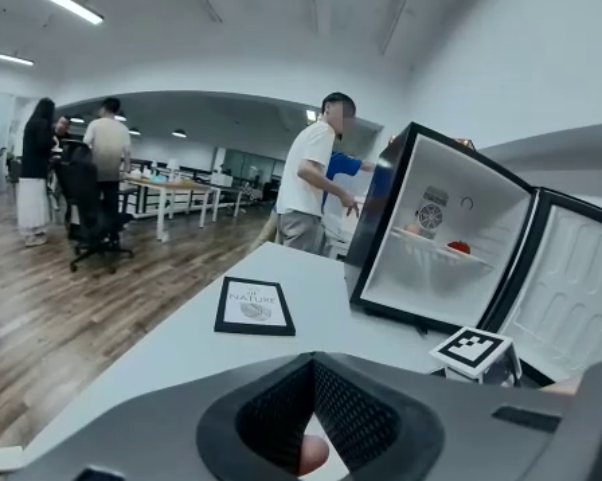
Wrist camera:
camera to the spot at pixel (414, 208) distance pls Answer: Depth: 60.9 centimetres.
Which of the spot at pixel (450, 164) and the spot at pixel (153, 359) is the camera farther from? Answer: The spot at pixel (450, 164) is deeper.
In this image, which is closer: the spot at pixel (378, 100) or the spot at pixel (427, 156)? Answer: Should be the spot at pixel (427, 156).
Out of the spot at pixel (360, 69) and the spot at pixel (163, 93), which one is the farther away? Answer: the spot at pixel (163, 93)
